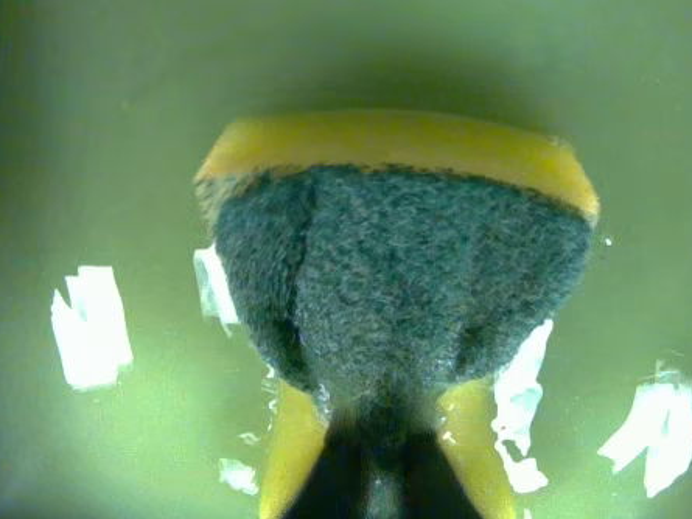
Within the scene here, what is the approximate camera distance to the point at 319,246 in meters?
0.074

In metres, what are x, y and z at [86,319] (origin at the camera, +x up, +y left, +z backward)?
(-0.012, 0.054, -0.109)

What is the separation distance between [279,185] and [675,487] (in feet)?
0.355

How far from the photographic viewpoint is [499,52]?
81mm

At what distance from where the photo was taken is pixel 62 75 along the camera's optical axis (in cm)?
9.2

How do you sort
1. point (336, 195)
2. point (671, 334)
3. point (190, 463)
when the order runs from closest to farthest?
point (336, 195)
point (671, 334)
point (190, 463)

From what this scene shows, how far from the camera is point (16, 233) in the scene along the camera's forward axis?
103mm

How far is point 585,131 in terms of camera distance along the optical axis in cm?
8.3

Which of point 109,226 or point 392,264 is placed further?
point 109,226

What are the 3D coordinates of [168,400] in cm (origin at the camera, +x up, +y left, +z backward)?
(-3.1, 3.9, -11.5)

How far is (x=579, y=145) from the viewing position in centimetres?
8.4

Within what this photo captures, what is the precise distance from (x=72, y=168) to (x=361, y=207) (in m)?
0.060

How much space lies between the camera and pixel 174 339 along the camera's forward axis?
108mm

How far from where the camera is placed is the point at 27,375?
0.384 feet

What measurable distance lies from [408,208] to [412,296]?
0.043ft

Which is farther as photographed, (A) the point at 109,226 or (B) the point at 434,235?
(A) the point at 109,226

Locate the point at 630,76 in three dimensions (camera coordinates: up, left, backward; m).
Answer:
(0.030, -0.047, -0.079)

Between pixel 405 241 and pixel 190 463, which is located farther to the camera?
pixel 190 463

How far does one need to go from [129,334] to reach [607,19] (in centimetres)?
10.7

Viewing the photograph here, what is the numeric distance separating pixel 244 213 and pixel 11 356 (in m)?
0.076

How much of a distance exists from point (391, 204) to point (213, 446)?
7.8 centimetres

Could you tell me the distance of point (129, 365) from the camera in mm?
112

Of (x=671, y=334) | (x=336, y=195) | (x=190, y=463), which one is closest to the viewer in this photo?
(x=336, y=195)
